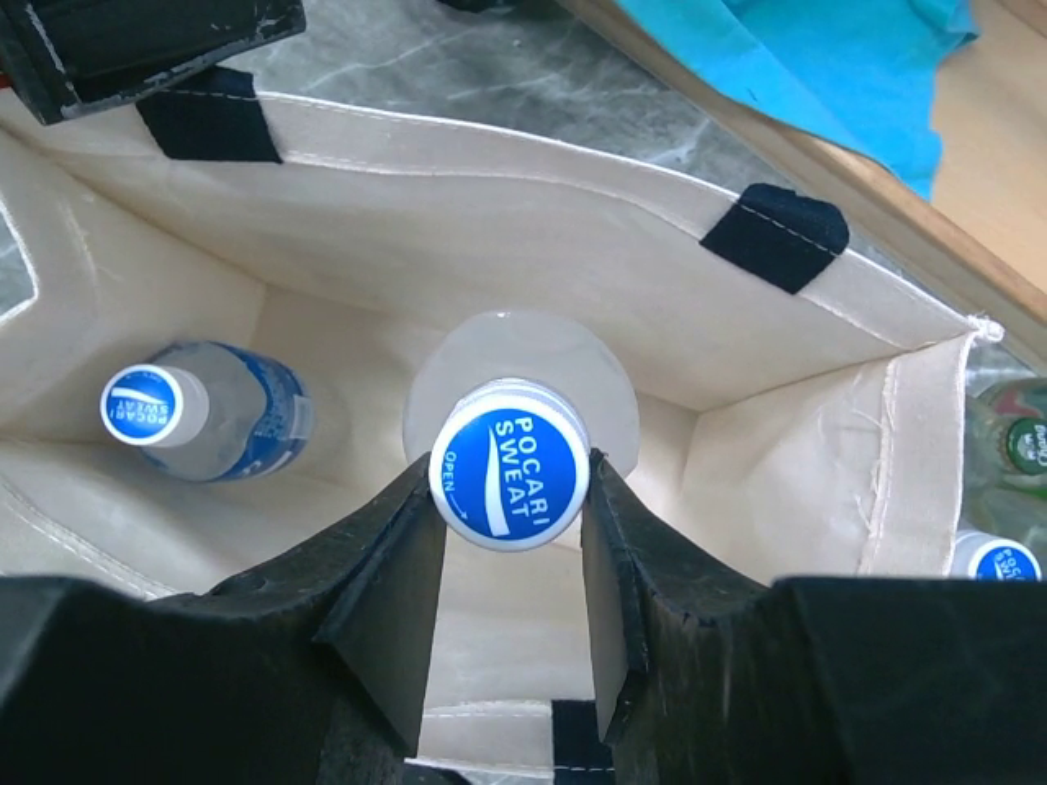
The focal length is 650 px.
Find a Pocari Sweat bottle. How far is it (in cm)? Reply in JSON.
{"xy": [213, 409], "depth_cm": 25.8}
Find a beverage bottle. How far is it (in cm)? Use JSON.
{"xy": [1005, 448], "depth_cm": 29.3}
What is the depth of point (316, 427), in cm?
42.8
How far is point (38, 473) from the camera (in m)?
0.215
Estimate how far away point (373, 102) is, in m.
0.465
